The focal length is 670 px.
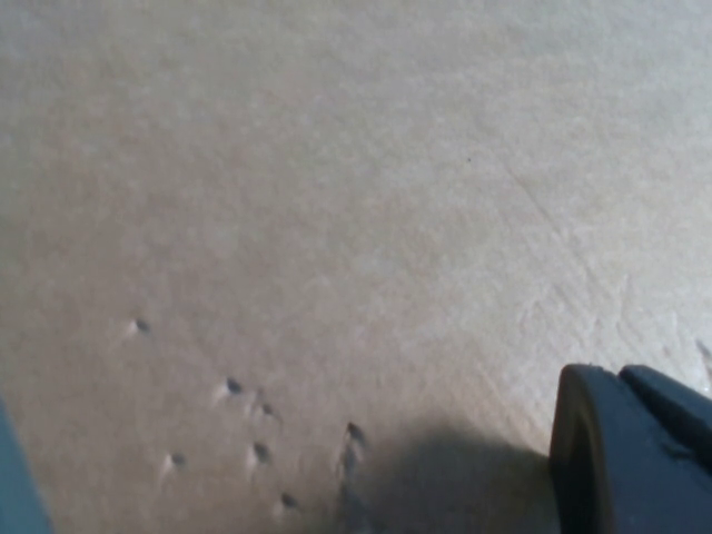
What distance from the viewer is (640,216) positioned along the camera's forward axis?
0.558 ft

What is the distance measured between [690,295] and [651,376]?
6.3 centimetres

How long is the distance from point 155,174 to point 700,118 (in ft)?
0.54

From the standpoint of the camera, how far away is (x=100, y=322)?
10.6cm

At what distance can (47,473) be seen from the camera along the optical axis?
9.3 centimetres

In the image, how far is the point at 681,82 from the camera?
0.21 metres

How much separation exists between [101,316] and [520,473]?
0.249ft

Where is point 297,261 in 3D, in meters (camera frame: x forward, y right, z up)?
(0.125, -0.010, 0.003)

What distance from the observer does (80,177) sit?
0.12 m

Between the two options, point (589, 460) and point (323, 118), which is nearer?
point (589, 460)

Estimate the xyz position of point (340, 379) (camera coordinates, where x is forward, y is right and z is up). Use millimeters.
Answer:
(116, -1, -18)

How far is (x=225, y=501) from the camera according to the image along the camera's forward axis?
9.9 centimetres

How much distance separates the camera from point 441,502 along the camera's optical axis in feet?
0.37

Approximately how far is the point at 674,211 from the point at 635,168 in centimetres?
1.5

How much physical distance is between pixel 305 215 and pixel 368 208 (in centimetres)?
1.4

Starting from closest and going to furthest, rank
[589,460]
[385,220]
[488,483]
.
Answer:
[589,460] < [488,483] < [385,220]

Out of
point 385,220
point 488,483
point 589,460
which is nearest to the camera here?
point 589,460

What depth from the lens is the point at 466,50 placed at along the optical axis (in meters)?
0.18

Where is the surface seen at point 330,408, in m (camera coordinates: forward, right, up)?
(0.113, -0.003, -0.022)

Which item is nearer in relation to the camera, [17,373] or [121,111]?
[17,373]

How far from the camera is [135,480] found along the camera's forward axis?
96mm

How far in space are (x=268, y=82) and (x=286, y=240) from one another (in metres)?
0.04
